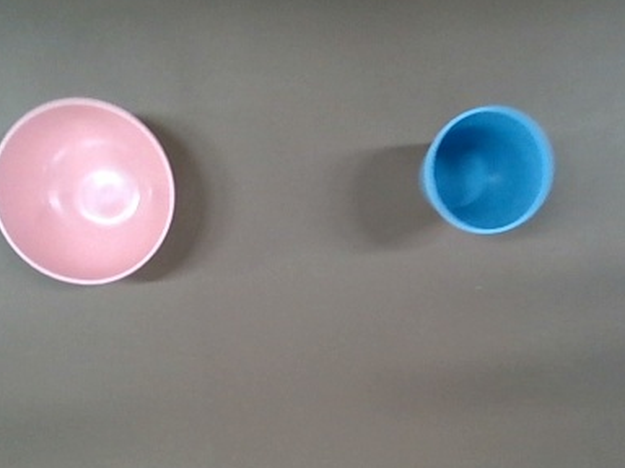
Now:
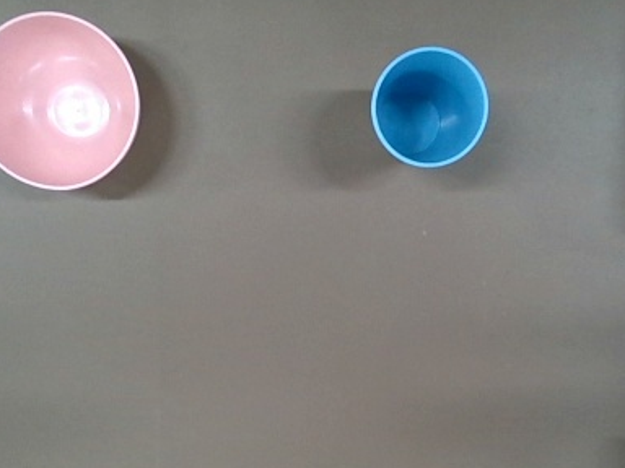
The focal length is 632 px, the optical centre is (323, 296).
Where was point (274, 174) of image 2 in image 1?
[316, 241]
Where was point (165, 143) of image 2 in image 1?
[199, 219]
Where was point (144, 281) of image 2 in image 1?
[189, 364]
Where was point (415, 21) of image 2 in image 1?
[452, 69]
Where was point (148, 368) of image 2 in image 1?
[201, 452]
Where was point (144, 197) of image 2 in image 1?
[182, 277]
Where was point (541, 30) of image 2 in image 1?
[584, 66]
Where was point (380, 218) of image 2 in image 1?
[430, 277]
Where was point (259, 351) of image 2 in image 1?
[315, 425]
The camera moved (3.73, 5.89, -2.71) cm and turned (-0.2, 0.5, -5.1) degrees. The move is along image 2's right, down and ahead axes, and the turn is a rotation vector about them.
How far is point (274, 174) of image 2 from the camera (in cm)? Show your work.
Match in image 1: (316, 241)
Lens distortion: small
With the camera's turn undone = (316, 241) rotated by (0.2, -0.5, 5.1) degrees = (316, 238)
Shift in y = 238 − 174 = 64 px
Pixels from centre = 238 − 296 = -58 px
Depth = (focal length × move down − pixels from centre × move ahead) / shift = (632 × 5.89 − (-58) × (-2.71)) / 64 = (3722.48 − 157.18) / 64 = 3565.3 / 64 = 55.7 cm
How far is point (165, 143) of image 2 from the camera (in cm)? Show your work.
Match in image 1: (199, 219)
Lens distortion: small
With the camera's turn undone = (199, 219) rotated by (0.2, -0.5, 5.1) degrees = (201, 206)
Shift in y = 206 − 143 = 63 px
Pixels from centre = 206 − 296 = -90 px
Depth = (focal length × move down − pixels from centre × move ahead) / shift = (632 × 5.89 − (-90) × (-2.71)) / 63 = (3722.48 − 243.9) / 63 = 3478.58 / 63 = 55.2 cm
